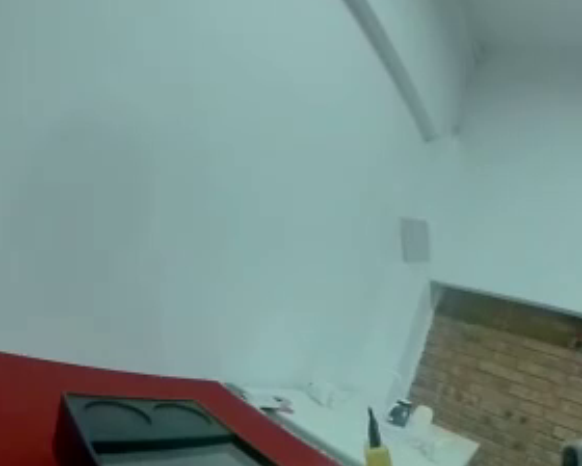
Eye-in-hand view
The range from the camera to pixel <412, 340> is 97 centimetres.
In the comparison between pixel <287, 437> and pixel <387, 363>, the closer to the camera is pixel <287, 437>.
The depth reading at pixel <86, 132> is 46 centimetres.
